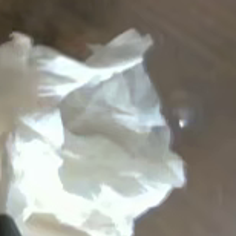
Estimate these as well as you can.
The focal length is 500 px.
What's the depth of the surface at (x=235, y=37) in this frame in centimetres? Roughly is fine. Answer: Roughly 19 centimeters
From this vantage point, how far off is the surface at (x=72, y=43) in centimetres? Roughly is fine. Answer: Roughly 18 centimeters
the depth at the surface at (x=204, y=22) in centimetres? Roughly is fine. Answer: Roughly 18 centimeters
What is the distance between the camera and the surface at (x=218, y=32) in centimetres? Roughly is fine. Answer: Roughly 18 centimeters
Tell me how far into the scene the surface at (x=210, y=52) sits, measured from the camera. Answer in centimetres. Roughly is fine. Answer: Roughly 19 centimeters
